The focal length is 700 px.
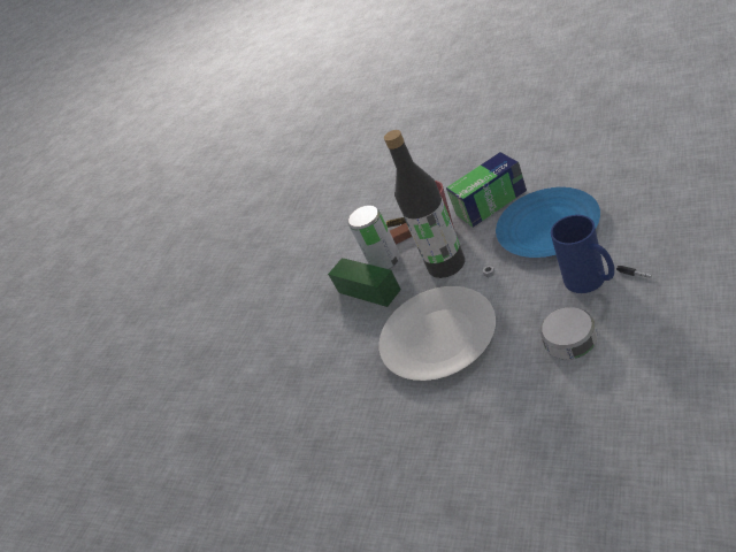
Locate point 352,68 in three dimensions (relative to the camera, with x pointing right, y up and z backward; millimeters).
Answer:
(-47, 635, -2137)

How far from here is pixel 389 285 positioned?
4.267ft

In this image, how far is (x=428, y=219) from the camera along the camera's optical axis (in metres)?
1.216

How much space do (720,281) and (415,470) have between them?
55.9cm

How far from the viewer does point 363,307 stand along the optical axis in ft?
4.375

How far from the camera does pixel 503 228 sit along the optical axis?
4.336 feet

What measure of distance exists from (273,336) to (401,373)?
1.078 ft

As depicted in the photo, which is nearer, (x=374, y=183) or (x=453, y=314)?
(x=453, y=314)

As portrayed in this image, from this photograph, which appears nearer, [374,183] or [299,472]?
[299,472]

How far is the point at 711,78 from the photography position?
1.435m

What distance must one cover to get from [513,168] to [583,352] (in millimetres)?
451

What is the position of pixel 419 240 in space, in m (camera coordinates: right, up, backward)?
(0.093, 0.064, -1.259)

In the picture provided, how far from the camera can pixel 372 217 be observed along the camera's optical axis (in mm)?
1318

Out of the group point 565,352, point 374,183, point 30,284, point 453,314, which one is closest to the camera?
point 565,352

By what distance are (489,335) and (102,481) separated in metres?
0.731

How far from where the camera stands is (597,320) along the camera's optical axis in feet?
3.604

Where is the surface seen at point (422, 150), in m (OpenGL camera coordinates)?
(0.130, 0.301, -1.657)

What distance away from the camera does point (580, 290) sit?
1.146m

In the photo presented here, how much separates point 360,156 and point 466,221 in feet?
1.476

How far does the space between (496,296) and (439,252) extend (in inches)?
5.17

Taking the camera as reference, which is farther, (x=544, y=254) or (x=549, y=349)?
(x=544, y=254)

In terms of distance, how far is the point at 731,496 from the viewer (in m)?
0.828

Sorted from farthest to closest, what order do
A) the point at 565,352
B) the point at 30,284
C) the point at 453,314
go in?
the point at 30,284
the point at 453,314
the point at 565,352
